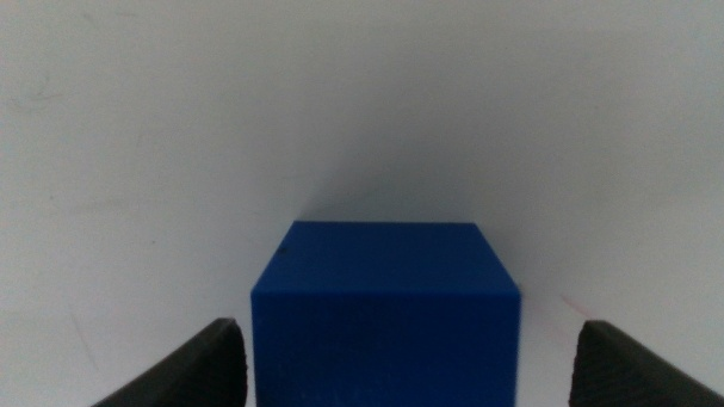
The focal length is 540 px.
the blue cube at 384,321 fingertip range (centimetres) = 1.6
